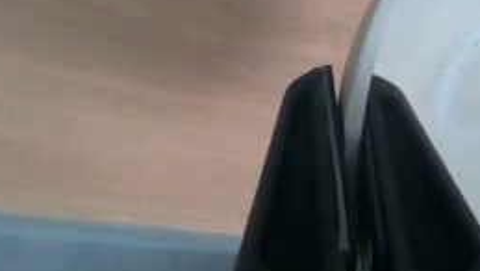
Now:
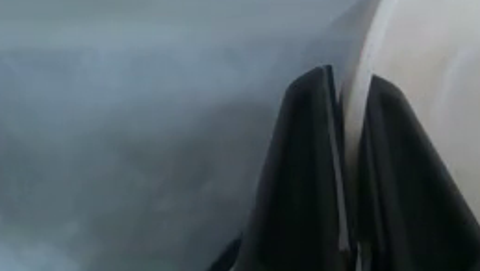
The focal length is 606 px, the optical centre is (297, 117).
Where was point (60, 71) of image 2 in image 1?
[11, 249]
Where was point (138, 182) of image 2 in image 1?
out of view
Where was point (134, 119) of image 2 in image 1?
out of view
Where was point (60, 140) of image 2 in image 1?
out of view
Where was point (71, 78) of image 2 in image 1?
[20, 257]
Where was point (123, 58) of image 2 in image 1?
[70, 243]
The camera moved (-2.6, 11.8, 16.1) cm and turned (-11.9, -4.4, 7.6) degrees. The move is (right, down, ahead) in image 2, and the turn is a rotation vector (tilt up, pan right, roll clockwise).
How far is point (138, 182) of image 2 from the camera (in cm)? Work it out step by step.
In image 1: out of view, so can't triangulate
Depth: about 84.3 cm
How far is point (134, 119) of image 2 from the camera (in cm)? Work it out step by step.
In image 1: out of view, so can't triangulate
Depth: about 83.7 cm
